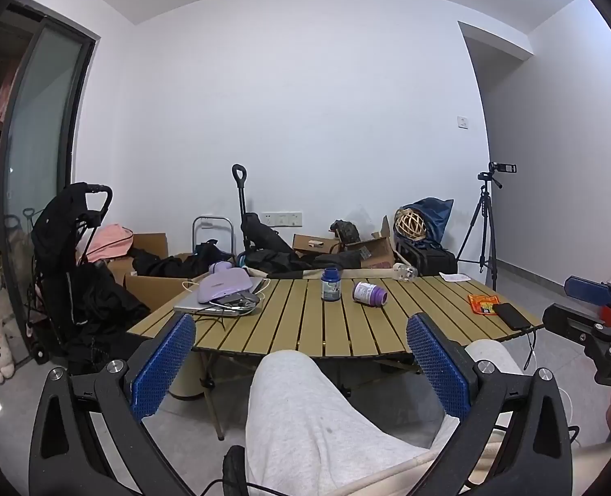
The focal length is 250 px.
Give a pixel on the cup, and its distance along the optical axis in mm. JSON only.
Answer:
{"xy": [369, 294], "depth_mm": 717}

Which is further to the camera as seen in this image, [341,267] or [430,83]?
[430,83]

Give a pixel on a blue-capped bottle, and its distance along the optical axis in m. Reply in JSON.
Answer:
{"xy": [330, 285], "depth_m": 0.765}

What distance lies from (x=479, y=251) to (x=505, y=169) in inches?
24.12

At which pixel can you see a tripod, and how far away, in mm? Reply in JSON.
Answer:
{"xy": [485, 226], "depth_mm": 1226}

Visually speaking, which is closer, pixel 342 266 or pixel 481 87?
pixel 342 266

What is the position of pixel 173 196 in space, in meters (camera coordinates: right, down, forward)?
(-0.895, -0.348, 1.508)

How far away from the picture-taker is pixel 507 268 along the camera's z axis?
2091 mm

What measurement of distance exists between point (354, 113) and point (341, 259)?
3.183ft

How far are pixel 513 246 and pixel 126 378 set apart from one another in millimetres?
3002

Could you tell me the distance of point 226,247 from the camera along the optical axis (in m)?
1.546

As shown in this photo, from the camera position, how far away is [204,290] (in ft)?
2.463

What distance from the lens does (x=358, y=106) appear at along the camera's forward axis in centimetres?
137.7

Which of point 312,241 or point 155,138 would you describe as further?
point 155,138

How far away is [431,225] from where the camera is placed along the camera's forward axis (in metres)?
1.283

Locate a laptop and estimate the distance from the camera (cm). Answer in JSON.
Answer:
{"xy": [191, 301], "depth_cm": 71.2}

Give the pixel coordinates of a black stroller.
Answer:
(74,266)

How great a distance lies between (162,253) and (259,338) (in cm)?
135.6

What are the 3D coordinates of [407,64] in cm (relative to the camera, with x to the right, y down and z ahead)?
(73.3, -128.6, 130.2)

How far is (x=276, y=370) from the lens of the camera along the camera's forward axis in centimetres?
36.9

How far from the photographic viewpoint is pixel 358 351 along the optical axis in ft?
1.632

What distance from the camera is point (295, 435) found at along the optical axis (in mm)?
246
